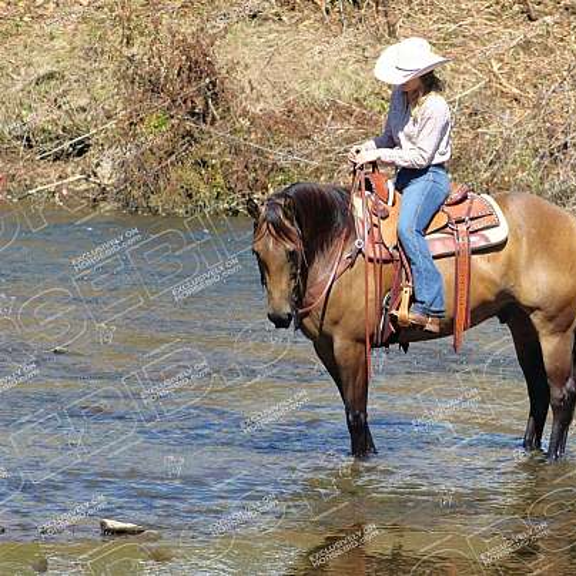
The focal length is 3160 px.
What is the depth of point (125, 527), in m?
15.000
